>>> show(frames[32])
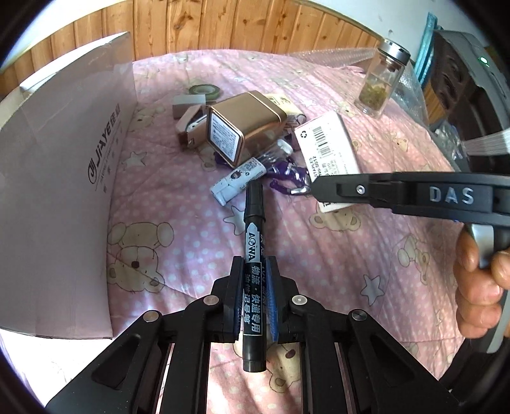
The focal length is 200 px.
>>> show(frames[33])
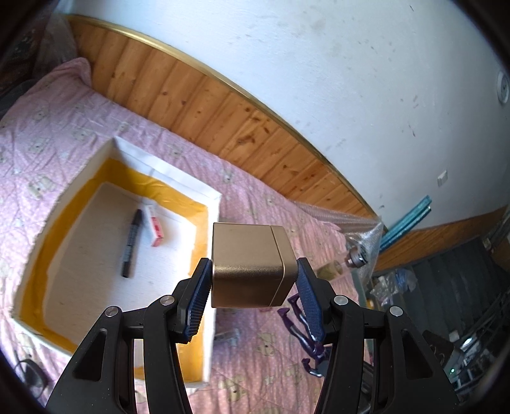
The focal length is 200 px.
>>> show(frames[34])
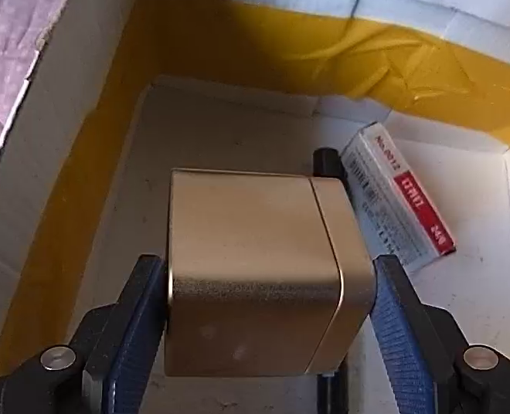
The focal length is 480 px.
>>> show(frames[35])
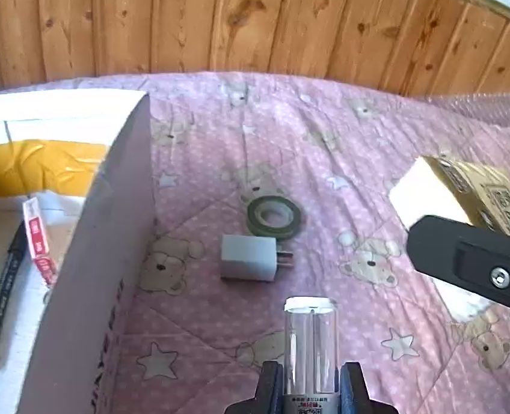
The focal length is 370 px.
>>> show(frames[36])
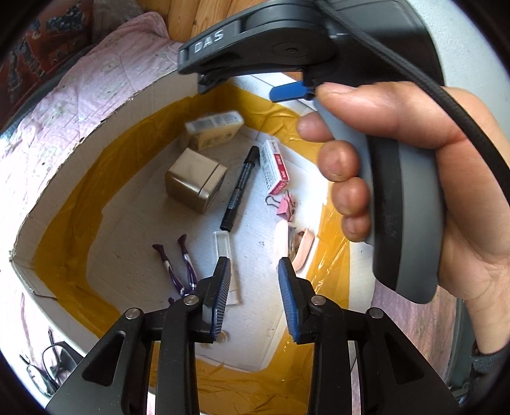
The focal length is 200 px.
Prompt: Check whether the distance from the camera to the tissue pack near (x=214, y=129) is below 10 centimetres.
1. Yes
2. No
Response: 2.

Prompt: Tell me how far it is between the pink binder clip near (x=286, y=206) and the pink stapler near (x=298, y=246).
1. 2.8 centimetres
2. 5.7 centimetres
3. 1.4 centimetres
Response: 2.

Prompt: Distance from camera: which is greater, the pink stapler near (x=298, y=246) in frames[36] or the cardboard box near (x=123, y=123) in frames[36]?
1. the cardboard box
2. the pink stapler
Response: 2.

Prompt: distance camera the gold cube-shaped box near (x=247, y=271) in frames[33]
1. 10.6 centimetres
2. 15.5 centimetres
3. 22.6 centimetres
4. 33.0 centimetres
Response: 1.

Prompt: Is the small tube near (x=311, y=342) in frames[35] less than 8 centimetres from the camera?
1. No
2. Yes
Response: 1.

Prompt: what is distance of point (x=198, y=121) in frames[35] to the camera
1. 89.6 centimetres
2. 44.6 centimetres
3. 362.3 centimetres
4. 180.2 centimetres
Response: 2.

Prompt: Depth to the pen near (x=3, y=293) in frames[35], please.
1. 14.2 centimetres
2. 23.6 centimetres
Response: 2.

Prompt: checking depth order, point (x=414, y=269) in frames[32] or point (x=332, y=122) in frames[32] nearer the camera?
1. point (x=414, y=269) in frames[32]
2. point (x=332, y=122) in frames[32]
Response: 2.

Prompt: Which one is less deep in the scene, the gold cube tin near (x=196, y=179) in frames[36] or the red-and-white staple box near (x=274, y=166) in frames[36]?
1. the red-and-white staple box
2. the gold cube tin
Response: 2.

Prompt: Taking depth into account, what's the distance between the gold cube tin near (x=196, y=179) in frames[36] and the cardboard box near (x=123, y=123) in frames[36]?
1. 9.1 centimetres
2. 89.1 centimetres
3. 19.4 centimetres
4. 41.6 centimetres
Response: 1.

